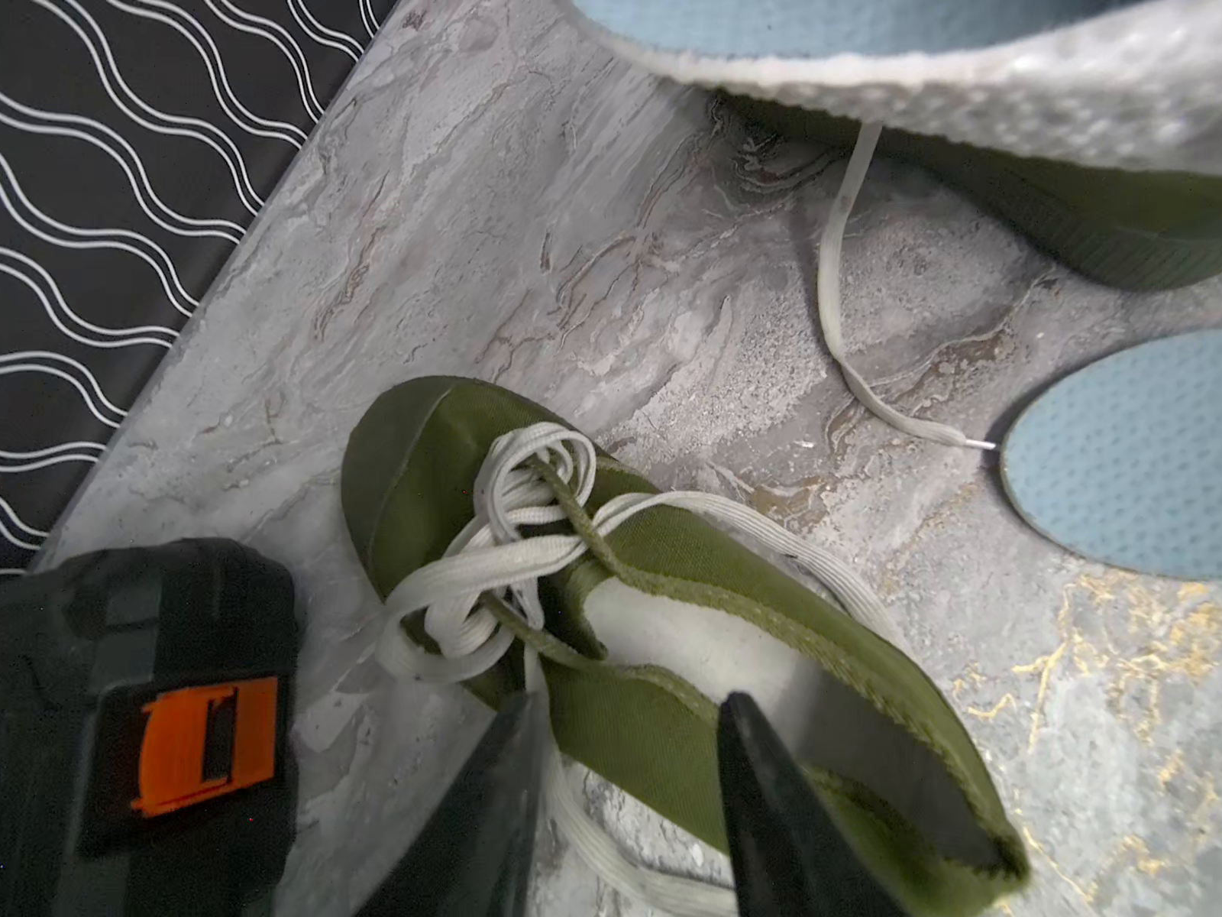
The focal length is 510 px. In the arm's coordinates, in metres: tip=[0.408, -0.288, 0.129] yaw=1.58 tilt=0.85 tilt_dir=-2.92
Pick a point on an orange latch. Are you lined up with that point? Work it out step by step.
Orange latch: pixel (178, 785)
Spot straight below the gripper: (687, 691)
Offset right in the picture ≈ -0.175 m
Offset up in the picture ≈ -0.029 m
Picture right, in the arm's axes = (cos(yaw), sin(yaw)) = (cos(1.58), sin(1.58)) = (-0.009, 1.000)
Picture up, in the arm's axes = (-sin(yaw), cos(yaw)) = (-1.000, -0.009)
Move = offset right * picture right + offset up * picture up = -0.175 * (-0.009, 1.000) + (-0.029) * (-1.000, -0.009) = (0.031, -0.175) m
Goal = tip + move = (0.408, -0.288) + (0.031, -0.175) = (0.439, -0.463) m
Length of the move = sqrt(0.031^2 + (-0.175)^2) = 0.178 m
Lined up (within 0.02 m)? 0.178 >= 0.02, so no
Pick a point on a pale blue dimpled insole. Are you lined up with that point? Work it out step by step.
Pale blue dimpled insole: pixel (1191, 460)
Spot straight below the gripper: (687, 691)
Offset right in the picture ≈ 0.182 m
Offset up in the picture ≈ 0.071 m
Picture right, in the arm's axes = (cos(yaw), sin(yaw)) = (cos(1.58), sin(1.58)) = (-0.009, 1.000)
Picture up, in the arm's axes = (-sin(yaw), cos(yaw)) = (-1.000, -0.009)
Move = offset right * picture right + offset up * picture up = 0.182 * (-0.009, 1.000) + 0.071 * (-1.000, -0.009) = (-0.073, 0.181) m
Goal = tip + move = (0.408, -0.288) + (-0.073, 0.181) = (0.335, -0.107) m
Length of the move = sqrt((-0.073)^2 + 0.181^2) = 0.195 m
Lined up (within 0.02 m)? 0.195 >= 0.02, so no
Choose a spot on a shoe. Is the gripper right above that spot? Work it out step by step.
Shoe: pixel (560, 581)
Spot straight below the gripper: (687, 691)
Offset right in the picture ≈ -0.031 m
Offset up in the picture ≈ 0.029 m
Picture right, in the arm's axes = (cos(yaw), sin(yaw)) = (cos(1.58), sin(1.58)) = (-0.009, 1.000)
Picture up, in the arm's axes = (-sin(yaw), cos(yaw)) = (-1.000, -0.009)
Move = offset right * picture right + offset up * picture up = -0.031 * (-0.009, 1.000) + 0.029 * (-1.000, -0.009) = (-0.029, -0.031) m
Goal = tip + move = (0.408, -0.288) + (-0.029, -0.031) = (0.379, -0.319) m
Length of the move = sqrt((-0.029)^2 + (-0.031)^2) = 0.042 m
Lined up (within 0.02 m)? 0.042 >= 0.02, so no
